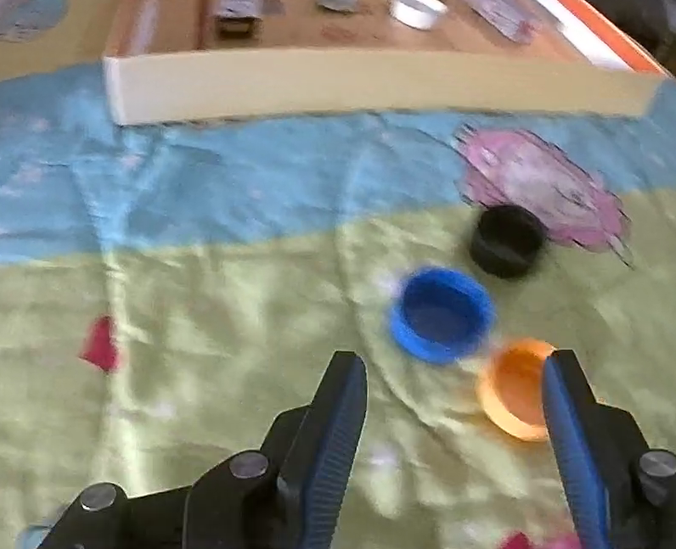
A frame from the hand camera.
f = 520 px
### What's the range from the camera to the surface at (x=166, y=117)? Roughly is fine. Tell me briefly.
Depth: 0.21 m.

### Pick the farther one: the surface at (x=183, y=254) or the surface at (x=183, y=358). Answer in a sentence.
The surface at (x=183, y=254) is further away.

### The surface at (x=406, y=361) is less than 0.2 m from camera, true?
yep

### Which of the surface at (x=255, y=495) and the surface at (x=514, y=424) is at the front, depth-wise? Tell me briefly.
The surface at (x=255, y=495), it seems.

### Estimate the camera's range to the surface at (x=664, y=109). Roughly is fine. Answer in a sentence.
It's about 0.29 m away.

